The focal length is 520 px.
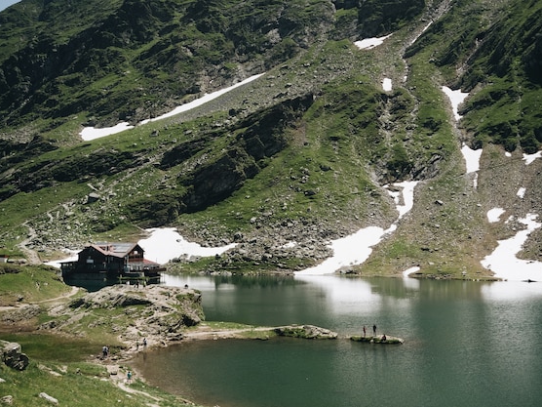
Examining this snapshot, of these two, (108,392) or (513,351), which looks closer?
(108,392)

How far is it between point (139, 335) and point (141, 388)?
23523 mm

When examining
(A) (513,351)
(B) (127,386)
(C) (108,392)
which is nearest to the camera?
(C) (108,392)

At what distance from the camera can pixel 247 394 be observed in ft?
154

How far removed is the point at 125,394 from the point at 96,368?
13.0m

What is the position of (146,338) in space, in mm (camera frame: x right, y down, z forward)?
(-15862, 17208, 66187)

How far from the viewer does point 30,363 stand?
32.4 meters

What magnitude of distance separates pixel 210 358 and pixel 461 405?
90.9ft

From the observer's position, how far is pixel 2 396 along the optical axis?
24859 mm

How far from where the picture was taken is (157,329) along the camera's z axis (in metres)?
68.7

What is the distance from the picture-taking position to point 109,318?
70.3 metres

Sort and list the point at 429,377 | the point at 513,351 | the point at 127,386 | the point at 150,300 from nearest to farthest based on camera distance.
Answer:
1. the point at 127,386
2. the point at 429,377
3. the point at 513,351
4. the point at 150,300

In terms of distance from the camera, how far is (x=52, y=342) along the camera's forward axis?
62.6 metres

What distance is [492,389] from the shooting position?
158ft

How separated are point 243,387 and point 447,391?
753 inches

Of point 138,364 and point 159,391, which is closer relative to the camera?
point 159,391

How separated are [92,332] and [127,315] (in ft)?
18.9

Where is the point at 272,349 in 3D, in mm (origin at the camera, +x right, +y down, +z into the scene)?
(190, 17947, 63162)

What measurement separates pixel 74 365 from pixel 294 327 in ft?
103

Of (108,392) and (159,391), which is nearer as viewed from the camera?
(108,392)

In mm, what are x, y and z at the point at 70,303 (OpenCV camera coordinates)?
(-29459, 14658, 76501)

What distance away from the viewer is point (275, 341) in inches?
2672

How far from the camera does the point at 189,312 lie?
249 feet
